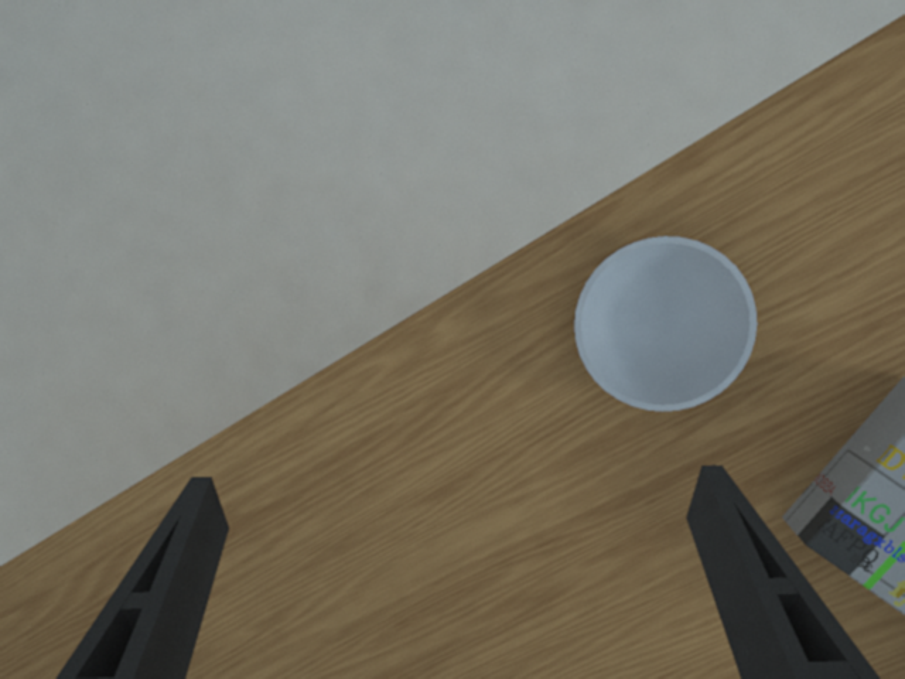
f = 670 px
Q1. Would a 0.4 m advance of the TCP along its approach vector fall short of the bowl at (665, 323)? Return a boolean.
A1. false

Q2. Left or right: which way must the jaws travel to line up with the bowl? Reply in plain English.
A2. The bowl? right.

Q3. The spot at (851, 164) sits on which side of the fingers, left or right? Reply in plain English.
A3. Right, I think.

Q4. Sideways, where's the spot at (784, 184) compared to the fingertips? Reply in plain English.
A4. 0.157 m to the right or so.

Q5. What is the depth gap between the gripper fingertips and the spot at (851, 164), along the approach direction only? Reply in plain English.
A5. The spot at (851, 164): 0.206 m.

